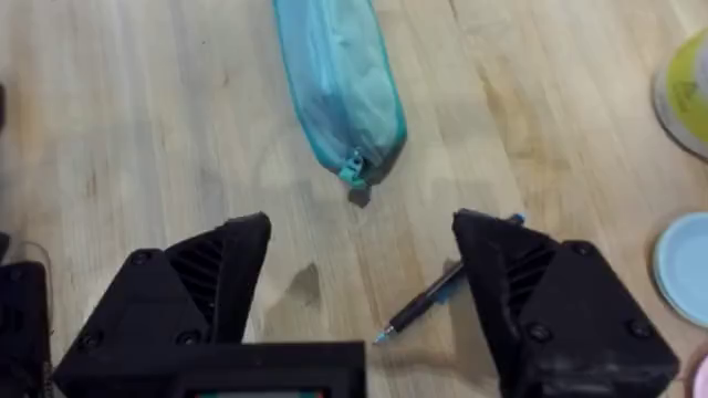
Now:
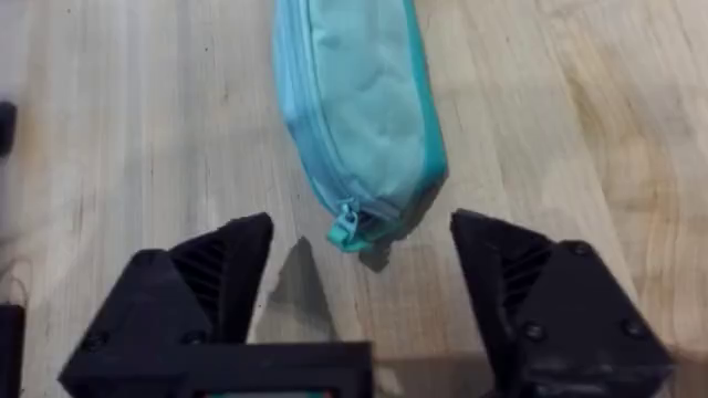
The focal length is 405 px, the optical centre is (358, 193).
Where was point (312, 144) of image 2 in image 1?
[337, 109]
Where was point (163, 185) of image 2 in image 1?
[175, 152]
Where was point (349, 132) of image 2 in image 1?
[359, 102]
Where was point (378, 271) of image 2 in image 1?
[363, 207]
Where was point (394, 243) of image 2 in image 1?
[373, 187]
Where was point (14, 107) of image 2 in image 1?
[2, 87]
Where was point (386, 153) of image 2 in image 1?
[378, 117]
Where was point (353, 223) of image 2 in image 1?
[359, 165]
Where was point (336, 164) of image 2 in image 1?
[353, 122]
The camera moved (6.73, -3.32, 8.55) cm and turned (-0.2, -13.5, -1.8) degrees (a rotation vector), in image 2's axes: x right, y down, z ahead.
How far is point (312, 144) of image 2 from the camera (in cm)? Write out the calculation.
In image 1: (337, 109)
Lens distortion: small
With the camera's turn undone = (337, 109) rotated by (0.2, 13.5, 1.8) degrees = (436, 107)
Disparity in x = 436 - 312 = 124 px
Pixels from centre = 436 - 358 = 78 px
Depth = (focal length * move right - pixels from centre * move ahead) / disparity = (405 * 6.73 - 78 * 8.55) / 124 = (2725.65 - 666.9) / 124 = 2058.75 / 124 = 16.6 cm
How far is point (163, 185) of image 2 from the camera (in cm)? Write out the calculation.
In image 1: (175, 152)
Lens distortion: small
With the camera's turn undone = (175, 152) rotated by (0.2, 13.5, 1.8) degrees = (282, 150)
Disparity in x = 282 - 163 = 119 px
Pixels from centre = 282 - 358 = -76 px
Depth = (focal length * move right - pixels from centre * move ahead) / disparity = (405 * 6.73 - (-76) * 8.55) / 119 = (2725.65 - (-649.8)) / 119 = 3375.45 / 119 = 28.4 cm
